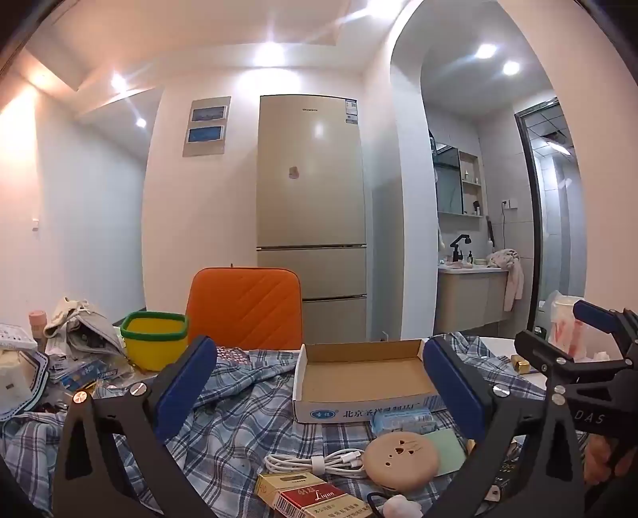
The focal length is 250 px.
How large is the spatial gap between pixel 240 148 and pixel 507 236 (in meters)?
2.259

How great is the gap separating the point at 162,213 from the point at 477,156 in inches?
106.50

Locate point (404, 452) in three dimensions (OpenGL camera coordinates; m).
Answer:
(0.090, -0.192, -0.186)

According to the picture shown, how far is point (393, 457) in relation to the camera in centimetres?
18.2

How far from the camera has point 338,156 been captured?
112.5 cm

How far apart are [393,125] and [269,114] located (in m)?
0.745

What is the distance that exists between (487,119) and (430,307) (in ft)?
6.399

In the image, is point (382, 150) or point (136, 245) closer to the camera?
point (382, 150)

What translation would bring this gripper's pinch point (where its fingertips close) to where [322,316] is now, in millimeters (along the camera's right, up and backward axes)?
(22, -209, -1030)

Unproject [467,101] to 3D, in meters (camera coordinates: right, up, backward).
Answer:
(1.366, 1.497, -1.535)

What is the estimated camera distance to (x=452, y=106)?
5.548ft

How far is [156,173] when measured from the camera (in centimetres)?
142.5

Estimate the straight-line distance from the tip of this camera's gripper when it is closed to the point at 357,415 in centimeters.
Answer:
21.7

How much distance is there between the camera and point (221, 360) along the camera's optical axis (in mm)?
405

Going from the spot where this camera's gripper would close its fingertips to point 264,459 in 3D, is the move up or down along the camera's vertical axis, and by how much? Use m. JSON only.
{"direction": "down", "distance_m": 0.163}

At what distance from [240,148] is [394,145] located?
103.3 cm

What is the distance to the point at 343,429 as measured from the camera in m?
0.265

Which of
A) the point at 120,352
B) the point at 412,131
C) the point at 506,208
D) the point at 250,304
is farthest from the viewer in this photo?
the point at 506,208

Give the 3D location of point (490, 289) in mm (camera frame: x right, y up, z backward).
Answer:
(1215, -169, -1411)

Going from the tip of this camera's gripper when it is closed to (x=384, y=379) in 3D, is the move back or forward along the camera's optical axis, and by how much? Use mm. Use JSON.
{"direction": "forward", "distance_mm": 249}

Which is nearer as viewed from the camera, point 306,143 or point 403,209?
point 306,143

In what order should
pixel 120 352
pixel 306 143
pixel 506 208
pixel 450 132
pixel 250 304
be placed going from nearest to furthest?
pixel 120 352 < pixel 250 304 < pixel 306 143 < pixel 506 208 < pixel 450 132

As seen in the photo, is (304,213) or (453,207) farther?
(453,207)

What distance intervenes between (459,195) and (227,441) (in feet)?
7.182

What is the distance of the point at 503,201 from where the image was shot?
165.4 cm

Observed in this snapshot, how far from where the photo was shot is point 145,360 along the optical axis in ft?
1.127

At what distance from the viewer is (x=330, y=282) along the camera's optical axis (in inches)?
45.53
